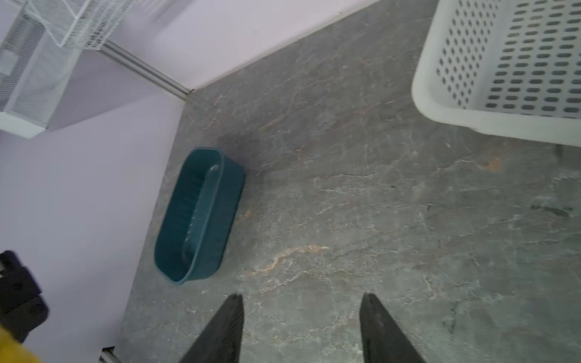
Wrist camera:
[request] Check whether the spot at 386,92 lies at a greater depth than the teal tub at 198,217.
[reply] no
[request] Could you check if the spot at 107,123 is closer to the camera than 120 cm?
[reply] yes
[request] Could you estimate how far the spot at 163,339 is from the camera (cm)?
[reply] Around 54.6 cm.
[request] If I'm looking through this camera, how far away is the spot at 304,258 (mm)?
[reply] Estimated at 379 mm.
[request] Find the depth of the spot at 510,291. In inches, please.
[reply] That's 9.1 in.
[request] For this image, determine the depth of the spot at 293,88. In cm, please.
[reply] I'd estimate 50.4 cm.
